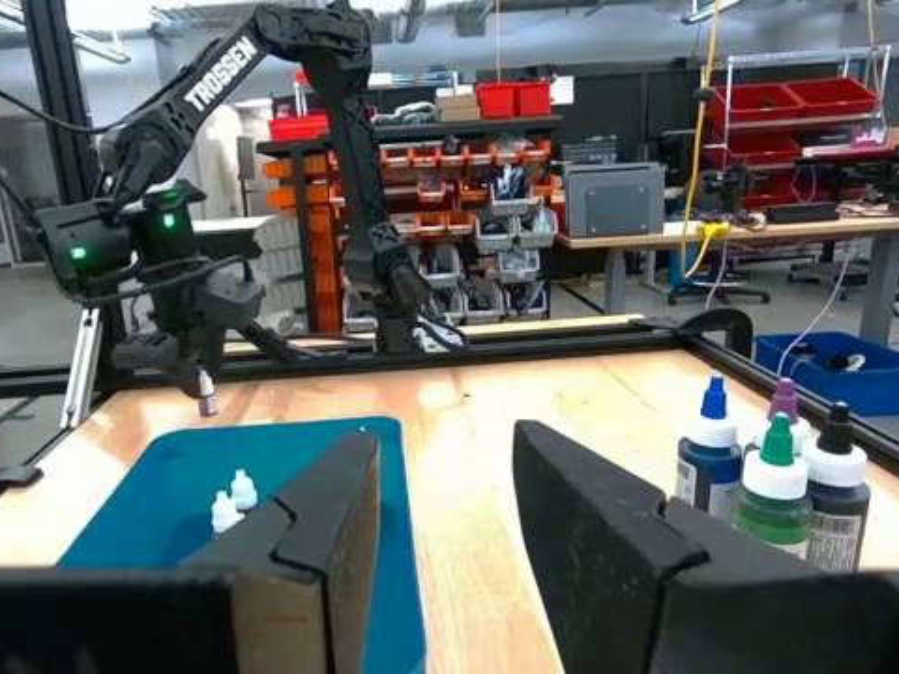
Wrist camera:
Question: If someone dragged the bottle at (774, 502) to the white cap at (242, 483), would that drag bring the object closer to the camera or farther from it?
[1] closer
[2] farther
Answer: [2] farther

Question: Horizontal direction for moving the white cap at (242, 483) to the bottle? (left/right)
[1] right
[2] left
Answer: [1] right

Question: which vertical way in the frame should the gripper move to line up with the bottle?
[1] up
[2] down
Answer: [2] down

